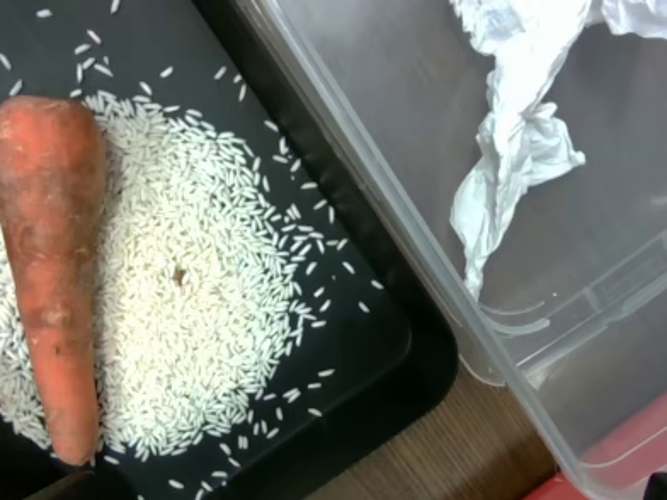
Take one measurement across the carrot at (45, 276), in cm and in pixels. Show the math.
Actual size ≈ 12.5 cm
Opposite edges: (45, 99), (45, 424)
Size in pixels = 424 - 99 = 325 px
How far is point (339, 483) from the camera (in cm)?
26.9
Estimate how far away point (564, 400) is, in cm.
27.7
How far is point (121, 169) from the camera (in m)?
0.221
